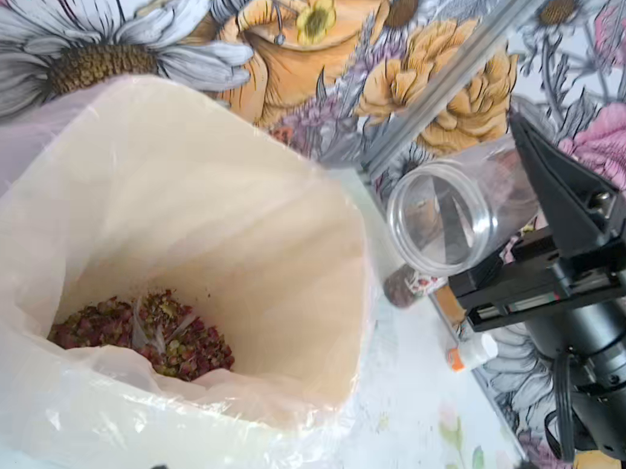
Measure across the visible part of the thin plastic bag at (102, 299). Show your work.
True size ≈ 23.1 cm
Edge pixels: (17, 447), (216, 104)
Apparent size = √((216 - 17)² + (447 - 104)²) = 397 px
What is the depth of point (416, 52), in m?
0.69
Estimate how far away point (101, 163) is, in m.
0.26
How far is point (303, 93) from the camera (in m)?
0.63
